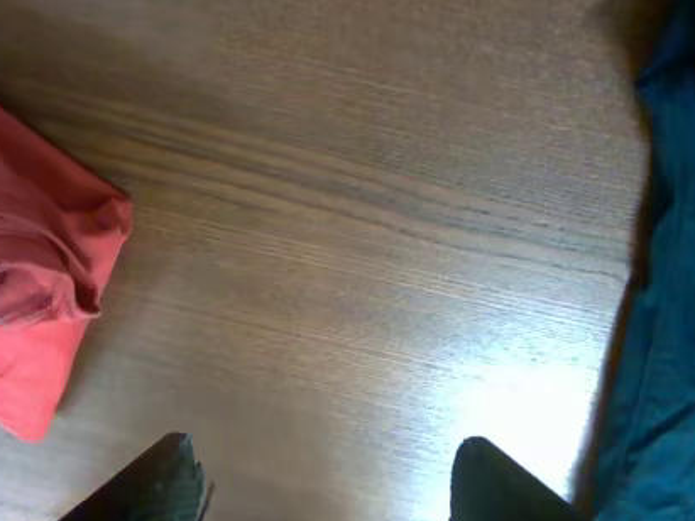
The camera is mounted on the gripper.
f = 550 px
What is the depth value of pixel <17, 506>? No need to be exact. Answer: Approximately 37 cm
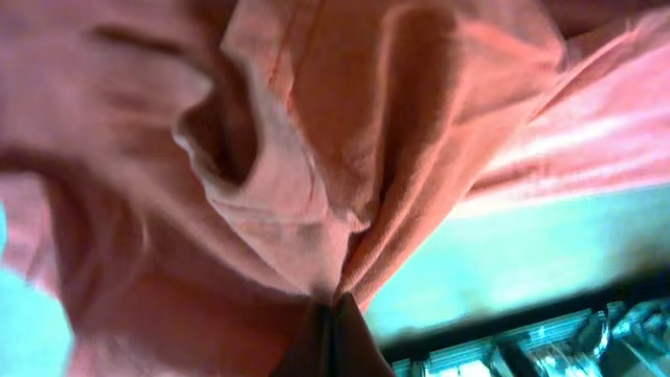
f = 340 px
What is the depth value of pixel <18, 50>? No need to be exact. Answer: Approximately 13 cm
